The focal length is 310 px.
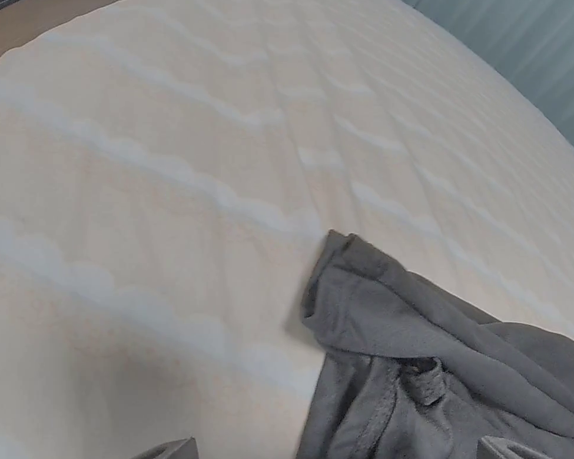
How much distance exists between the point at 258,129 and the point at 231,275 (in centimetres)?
11.6

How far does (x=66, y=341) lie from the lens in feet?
0.338

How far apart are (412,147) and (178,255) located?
9.50 inches

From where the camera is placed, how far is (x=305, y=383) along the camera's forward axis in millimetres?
124

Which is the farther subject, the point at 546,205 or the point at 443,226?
the point at 546,205

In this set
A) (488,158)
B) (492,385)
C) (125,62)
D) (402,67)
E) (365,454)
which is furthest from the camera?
(402,67)

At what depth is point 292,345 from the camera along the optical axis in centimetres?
13.3

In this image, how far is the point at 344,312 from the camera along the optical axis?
0.133 meters

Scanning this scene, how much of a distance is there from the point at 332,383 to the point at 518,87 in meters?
1.793

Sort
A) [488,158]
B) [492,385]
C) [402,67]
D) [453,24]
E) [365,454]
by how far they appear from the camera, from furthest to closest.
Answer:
[453,24], [402,67], [488,158], [492,385], [365,454]

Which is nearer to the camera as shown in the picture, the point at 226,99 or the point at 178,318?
the point at 178,318

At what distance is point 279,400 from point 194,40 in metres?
0.293

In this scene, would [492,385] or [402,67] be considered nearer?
[492,385]

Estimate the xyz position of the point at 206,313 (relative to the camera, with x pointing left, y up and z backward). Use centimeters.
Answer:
(3.6, -3.6, -12.9)

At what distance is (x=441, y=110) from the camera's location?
15.17 inches

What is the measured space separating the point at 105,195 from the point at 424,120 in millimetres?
332

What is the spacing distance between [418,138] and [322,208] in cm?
17.8

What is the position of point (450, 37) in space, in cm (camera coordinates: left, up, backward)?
(-52.9, 69.4, -90.9)

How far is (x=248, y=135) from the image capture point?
0.210 metres

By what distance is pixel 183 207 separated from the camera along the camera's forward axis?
0.159 metres

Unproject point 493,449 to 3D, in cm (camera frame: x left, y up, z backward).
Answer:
(-6.0, -6.3, -6.2)

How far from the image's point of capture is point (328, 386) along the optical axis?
0.125 metres

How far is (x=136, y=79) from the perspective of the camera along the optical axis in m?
0.205
